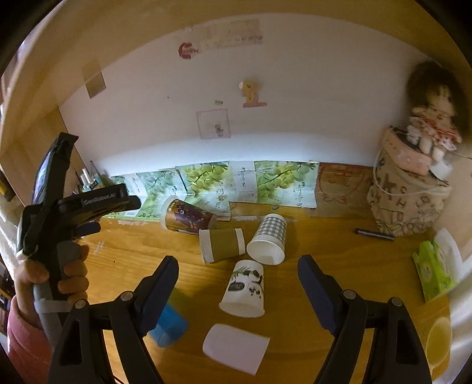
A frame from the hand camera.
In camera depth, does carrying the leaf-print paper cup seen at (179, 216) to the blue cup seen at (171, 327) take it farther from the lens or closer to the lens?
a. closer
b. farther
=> a.
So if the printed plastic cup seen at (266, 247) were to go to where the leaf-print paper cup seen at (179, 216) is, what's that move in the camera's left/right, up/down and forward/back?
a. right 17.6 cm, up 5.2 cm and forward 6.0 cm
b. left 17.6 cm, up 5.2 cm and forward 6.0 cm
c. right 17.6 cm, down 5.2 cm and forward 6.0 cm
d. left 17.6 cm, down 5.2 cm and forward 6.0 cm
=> b.
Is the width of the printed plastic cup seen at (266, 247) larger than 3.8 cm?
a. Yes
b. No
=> a.
